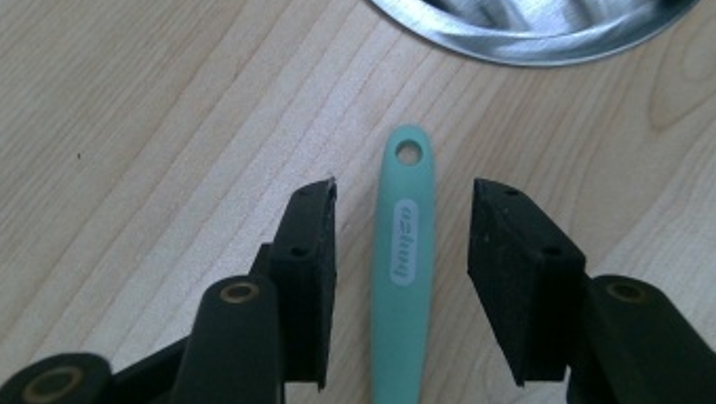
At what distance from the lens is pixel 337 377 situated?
136 mm

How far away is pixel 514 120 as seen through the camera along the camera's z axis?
0.142 meters

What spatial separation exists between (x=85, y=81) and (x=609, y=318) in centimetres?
15.3

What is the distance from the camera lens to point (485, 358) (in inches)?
5.38

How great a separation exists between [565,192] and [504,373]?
58 millimetres

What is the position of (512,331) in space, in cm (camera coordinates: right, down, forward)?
(2.6, 2.2, 7.9)

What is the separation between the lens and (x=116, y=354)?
0.136m

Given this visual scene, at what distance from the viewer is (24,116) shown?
0.140 m

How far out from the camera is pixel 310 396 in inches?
5.34

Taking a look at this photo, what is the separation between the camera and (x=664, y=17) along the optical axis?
0.141 metres

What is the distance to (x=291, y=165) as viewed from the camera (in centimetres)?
14.0

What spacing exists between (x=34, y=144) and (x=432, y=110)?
0.408 feet

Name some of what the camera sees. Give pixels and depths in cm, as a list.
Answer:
- teal handle (401, 287): 12.9 cm

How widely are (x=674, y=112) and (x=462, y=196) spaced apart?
0.072 metres

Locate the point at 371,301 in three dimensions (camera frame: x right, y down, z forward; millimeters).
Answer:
(4, 28, 131)
